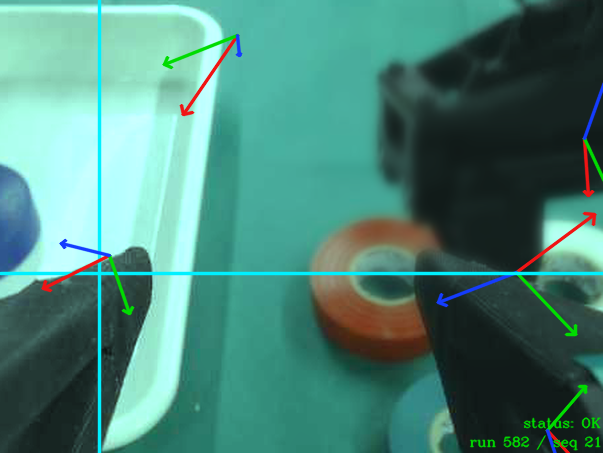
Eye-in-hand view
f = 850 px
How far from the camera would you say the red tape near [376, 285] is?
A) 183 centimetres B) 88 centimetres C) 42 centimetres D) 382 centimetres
C
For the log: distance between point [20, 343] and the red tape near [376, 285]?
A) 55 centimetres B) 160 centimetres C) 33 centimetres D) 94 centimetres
C
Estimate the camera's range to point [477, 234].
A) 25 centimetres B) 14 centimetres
A
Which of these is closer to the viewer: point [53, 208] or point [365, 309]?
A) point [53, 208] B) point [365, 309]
B
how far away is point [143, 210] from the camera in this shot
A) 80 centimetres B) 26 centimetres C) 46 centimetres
C
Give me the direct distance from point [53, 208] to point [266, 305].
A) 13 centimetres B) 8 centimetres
A
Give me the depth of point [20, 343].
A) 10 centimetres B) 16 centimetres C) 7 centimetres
A
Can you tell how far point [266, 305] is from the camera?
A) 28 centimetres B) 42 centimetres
B
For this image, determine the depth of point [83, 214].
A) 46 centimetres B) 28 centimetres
A
